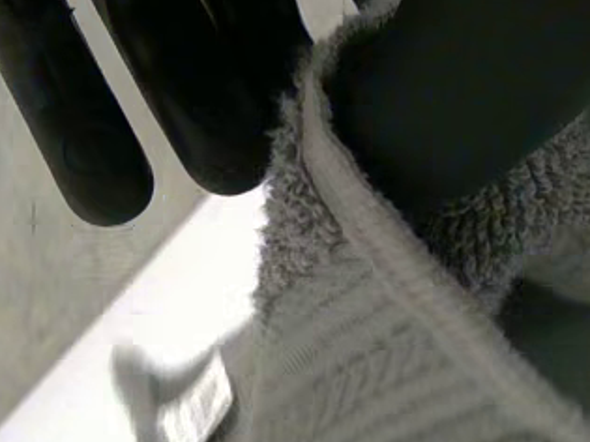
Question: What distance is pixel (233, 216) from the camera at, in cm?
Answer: I'd say 62.7 cm.

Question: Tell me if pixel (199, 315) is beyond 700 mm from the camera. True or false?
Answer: false

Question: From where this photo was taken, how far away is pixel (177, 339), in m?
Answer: About 0.528 m from the camera.

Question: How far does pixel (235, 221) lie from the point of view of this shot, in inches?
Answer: Close to 24.3 in.

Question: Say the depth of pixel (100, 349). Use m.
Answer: Maybe 0.619 m.

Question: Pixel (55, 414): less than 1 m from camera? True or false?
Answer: true

